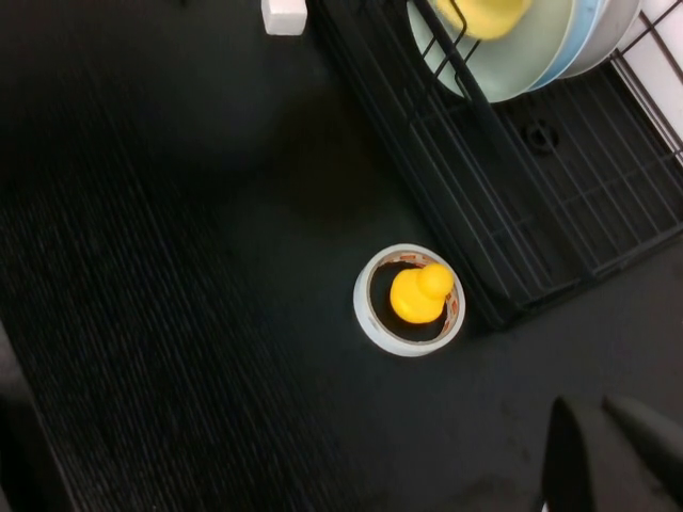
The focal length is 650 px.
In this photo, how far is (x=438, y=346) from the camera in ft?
1.687

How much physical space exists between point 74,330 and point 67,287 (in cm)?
3.2

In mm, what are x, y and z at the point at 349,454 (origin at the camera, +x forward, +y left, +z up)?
(480, -7, -137)

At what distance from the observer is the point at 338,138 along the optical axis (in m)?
0.578

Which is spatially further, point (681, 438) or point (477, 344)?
point (477, 344)

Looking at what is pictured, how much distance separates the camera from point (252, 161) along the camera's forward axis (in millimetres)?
544

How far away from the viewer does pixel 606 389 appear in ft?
1.871

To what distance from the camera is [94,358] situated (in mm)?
452

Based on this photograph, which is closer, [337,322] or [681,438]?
[681,438]

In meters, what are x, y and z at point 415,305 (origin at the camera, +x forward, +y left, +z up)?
(0.519, -0.061, -0.029)

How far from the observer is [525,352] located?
559 mm

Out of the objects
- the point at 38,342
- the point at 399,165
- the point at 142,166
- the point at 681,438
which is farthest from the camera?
the point at 399,165

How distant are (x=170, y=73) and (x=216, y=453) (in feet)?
1.034

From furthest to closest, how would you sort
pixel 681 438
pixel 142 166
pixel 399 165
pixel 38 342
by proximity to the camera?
pixel 399 165, pixel 142 166, pixel 38 342, pixel 681 438

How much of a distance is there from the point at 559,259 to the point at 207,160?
0.323 m

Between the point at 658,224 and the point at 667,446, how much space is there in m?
0.612

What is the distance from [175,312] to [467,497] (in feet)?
0.857

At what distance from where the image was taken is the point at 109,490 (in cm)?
42.6

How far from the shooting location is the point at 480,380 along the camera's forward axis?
1.758 feet

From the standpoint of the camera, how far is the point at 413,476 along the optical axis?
488mm

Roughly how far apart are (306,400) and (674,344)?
362mm

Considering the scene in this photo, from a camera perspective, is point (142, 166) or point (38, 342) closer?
point (38, 342)

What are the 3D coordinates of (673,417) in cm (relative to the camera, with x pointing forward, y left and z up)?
(58.2, -29.8, -13.2)
